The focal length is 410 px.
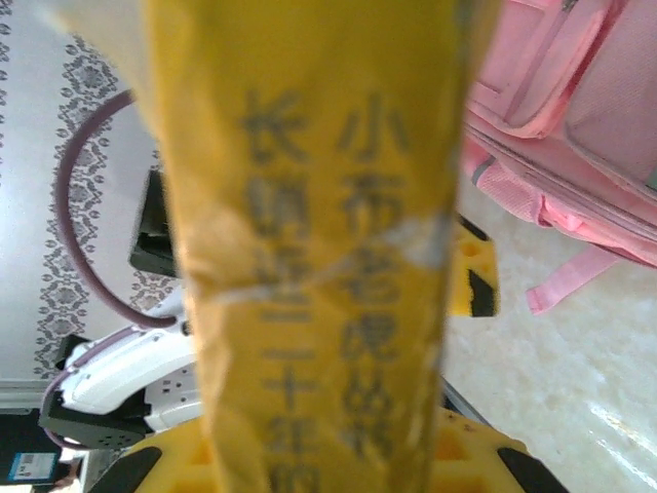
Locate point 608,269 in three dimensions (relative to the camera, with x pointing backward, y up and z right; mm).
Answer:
(-342, -16, 239)

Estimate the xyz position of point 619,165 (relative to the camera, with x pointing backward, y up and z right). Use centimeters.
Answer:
(-24.6, 5.2, 17.9)

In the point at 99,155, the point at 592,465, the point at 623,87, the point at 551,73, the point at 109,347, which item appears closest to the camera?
the point at 623,87

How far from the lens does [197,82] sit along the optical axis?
0.04 m

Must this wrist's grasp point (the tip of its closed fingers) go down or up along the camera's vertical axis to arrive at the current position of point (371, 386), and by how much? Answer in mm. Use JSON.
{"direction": "up", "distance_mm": 18}

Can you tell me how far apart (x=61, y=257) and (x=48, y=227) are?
52 millimetres

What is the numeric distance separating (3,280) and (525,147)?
0.76m

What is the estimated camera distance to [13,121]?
579 millimetres

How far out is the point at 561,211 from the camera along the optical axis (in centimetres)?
31.3

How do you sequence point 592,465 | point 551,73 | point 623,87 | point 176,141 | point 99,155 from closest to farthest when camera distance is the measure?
1. point 176,141
2. point 623,87
3. point 551,73
4. point 592,465
5. point 99,155

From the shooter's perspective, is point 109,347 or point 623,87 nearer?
point 623,87

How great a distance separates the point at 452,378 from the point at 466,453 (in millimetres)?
465

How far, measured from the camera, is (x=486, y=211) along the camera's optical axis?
0.48 meters

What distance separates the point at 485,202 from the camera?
0.48m

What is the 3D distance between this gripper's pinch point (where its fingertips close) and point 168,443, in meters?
0.04

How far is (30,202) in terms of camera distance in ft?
2.03

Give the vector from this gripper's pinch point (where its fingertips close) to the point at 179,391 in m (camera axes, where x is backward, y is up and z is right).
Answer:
(-0.363, -0.125, -0.171)

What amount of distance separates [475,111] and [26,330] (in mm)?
762

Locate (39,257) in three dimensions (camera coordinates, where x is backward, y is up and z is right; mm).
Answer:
(-646, -10, -468)

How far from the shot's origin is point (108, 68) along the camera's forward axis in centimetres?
59.9

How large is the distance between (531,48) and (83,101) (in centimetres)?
60.4

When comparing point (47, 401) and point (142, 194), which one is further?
point (142, 194)

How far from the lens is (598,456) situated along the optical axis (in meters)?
0.33

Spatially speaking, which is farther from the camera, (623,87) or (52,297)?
(52,297)

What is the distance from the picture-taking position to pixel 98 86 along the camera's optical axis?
0.60 m

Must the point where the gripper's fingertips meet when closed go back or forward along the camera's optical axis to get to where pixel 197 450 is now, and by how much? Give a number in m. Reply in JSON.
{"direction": "back", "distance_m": 0.029}

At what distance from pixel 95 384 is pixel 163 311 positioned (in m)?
0.10
